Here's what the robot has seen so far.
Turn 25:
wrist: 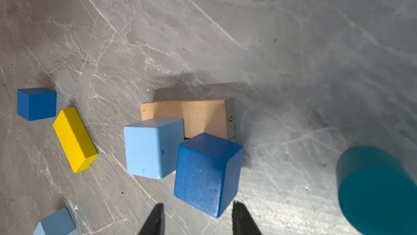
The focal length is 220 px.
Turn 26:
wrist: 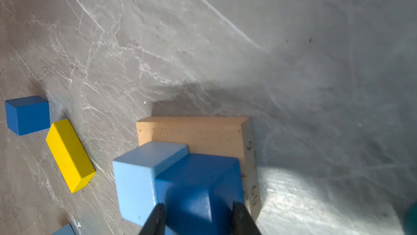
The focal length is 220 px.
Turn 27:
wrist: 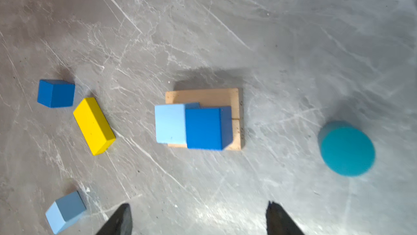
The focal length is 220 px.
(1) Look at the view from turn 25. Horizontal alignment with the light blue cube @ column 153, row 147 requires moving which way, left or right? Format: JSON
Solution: {"answer": "left"}
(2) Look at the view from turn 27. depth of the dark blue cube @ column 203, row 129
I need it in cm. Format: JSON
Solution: {"answer_cm": 16.8}
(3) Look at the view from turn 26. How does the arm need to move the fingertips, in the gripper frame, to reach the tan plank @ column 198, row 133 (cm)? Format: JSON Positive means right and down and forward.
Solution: {"right_cm": 0.1, "down_cm": -1.5, "forward_cm": 3.4}
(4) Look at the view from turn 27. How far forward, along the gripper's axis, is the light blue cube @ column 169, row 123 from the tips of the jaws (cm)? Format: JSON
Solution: {"answer_cm": 8.9}
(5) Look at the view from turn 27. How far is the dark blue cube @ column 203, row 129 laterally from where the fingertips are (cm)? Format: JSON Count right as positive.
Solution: {"right_cm": 0.5}
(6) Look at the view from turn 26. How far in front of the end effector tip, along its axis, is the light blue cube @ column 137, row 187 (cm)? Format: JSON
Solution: {"answer_cm": 1.3}
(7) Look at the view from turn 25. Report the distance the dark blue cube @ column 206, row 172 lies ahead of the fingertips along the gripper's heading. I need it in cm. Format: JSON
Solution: {"answer_cm": 2.3}
